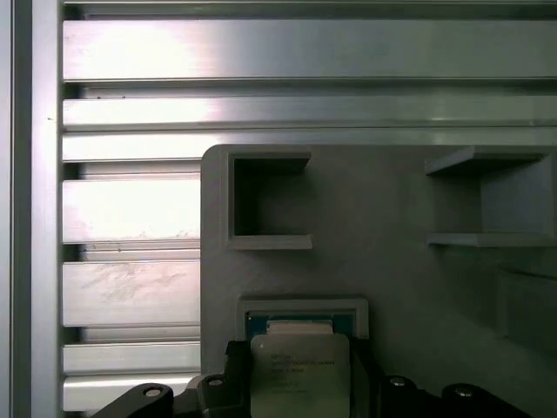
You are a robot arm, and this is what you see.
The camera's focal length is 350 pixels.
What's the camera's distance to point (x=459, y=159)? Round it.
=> 14 cm
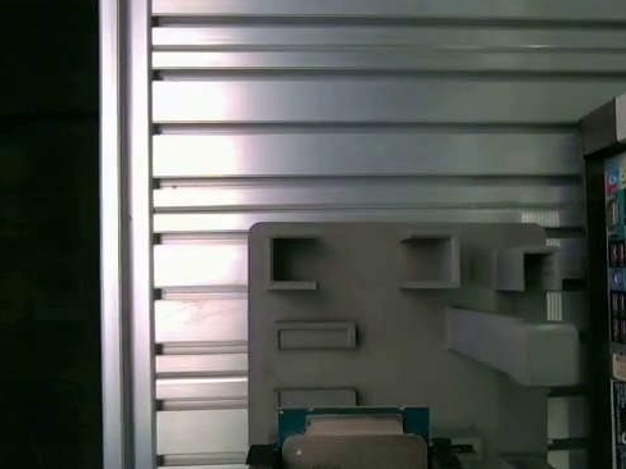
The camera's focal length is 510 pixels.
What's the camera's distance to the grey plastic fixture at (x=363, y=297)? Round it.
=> 36 cm
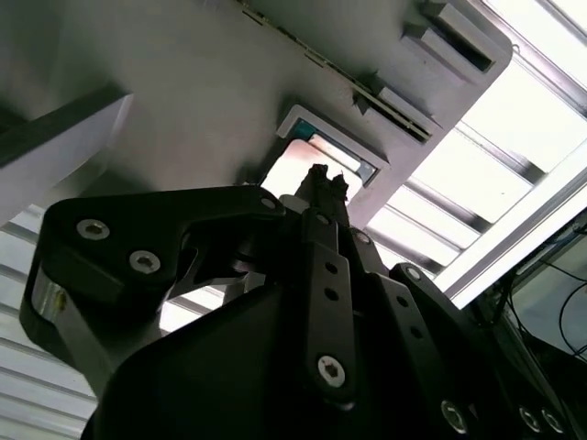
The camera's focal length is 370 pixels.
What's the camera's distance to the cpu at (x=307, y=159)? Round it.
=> 18 cm
